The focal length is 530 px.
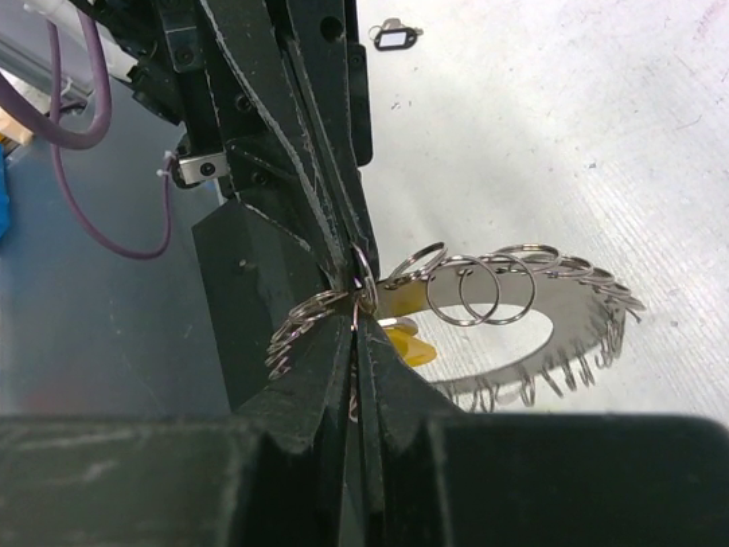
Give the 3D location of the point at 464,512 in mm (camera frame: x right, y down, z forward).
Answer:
(6, 14, 32)

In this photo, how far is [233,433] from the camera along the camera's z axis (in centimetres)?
3.6

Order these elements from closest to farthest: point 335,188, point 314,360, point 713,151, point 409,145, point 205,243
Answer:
point 314,360 → point 335,188 → point 713,151 → point 409,145 → point 205,243

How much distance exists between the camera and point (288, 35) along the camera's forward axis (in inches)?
6.45

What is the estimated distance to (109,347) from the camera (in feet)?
2.01

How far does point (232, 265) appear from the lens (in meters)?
0.55

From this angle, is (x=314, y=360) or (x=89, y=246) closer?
(x=314, y=360)

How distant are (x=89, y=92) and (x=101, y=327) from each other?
0.41 m

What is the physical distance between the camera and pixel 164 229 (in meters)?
0.62

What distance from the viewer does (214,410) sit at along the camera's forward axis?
20.04 inches

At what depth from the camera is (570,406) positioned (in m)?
0.36

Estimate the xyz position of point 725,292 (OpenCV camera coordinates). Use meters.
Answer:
(0.231, 0.012, 0.336)

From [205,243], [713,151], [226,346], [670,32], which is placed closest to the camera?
[713,151]

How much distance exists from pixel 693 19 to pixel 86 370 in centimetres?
69.3

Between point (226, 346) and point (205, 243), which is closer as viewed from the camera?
point (226, 346)

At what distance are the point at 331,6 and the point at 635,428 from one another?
6.37 inches

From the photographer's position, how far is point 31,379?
2.201 ft

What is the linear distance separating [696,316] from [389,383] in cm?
32.2

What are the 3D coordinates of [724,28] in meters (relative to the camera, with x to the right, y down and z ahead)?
(0.265, -0.181, 0.383)

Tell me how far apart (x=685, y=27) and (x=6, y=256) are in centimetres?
89.7

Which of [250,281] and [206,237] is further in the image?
[206,237]

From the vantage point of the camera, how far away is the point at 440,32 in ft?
1.68

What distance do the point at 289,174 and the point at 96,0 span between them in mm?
185
